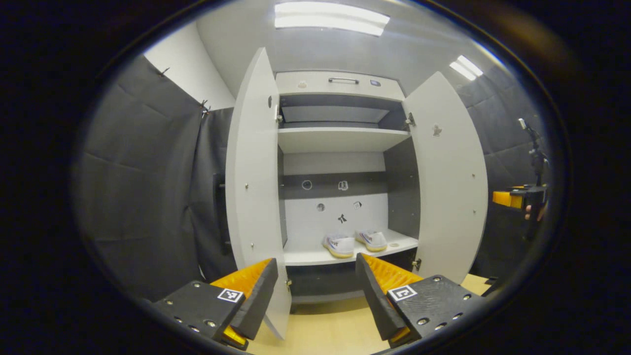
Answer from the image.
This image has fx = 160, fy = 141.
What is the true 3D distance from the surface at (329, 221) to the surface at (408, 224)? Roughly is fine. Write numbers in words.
thirty-nine centimetres
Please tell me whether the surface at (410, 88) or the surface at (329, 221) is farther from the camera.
the surface at (329, 221)
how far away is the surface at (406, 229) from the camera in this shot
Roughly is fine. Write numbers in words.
fifty-seven centimetres
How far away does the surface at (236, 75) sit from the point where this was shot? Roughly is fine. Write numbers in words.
one hundred eighty-nine centimetres
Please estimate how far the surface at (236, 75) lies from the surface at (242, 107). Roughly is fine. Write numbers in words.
two hundred eighty-four centimetres
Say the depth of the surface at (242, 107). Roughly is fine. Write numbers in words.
twenty centimetres
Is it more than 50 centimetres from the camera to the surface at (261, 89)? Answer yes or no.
no
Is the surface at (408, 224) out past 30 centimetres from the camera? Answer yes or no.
yes
